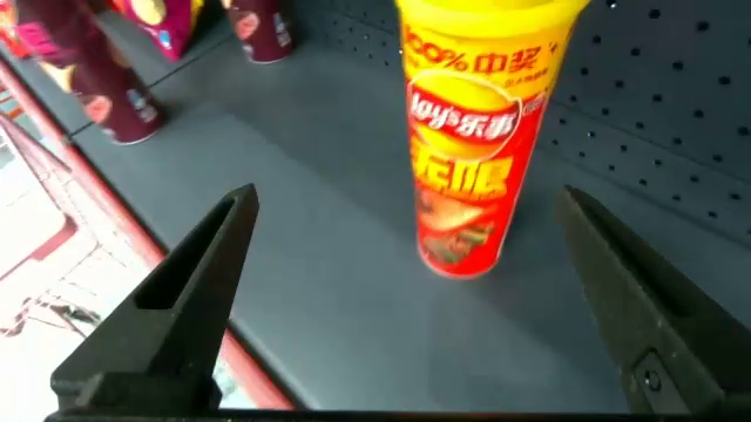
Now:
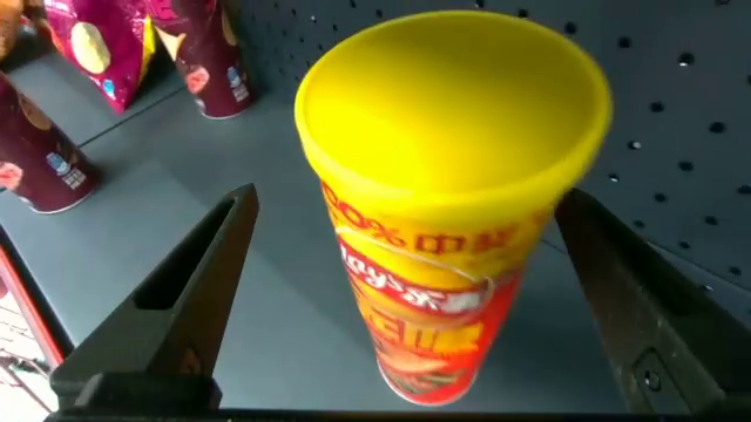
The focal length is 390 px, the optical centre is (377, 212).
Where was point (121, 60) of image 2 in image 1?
[175, 11]
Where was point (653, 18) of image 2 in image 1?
out of view
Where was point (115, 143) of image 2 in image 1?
[175, 87]
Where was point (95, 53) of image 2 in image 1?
[152, 5]
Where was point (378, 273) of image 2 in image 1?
[442, 110]
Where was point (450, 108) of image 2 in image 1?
out of view
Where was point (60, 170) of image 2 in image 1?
[138, 105]
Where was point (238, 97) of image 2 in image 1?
[282, 43]
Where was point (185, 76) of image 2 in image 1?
[237, 23]
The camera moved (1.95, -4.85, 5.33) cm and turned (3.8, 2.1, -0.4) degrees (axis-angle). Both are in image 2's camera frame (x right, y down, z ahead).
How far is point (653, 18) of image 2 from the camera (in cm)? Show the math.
In image 1: out of view, so can't triangulate
Depth by eye ≈ 17.3 cm
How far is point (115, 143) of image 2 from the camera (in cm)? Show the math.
In image 1: (175, 87)
Lens distortion: small
With the camera's turn undone = (175, 87) rotated by (-3.8, -2.1, 0.4) degrees = (161, 111)
Parallax in x = 161 - 115 = 46 px
Pixels from centre = 161 - 377 = -216 px
Depth = (focal length · move right - pixels from centre · move ahead) / parallax = (390 · 1.95 - (-216) · 5.33) / 46 = (760.5 - (-1151.28)) / 46 = 1911.78 / 46 = 41.6 cm
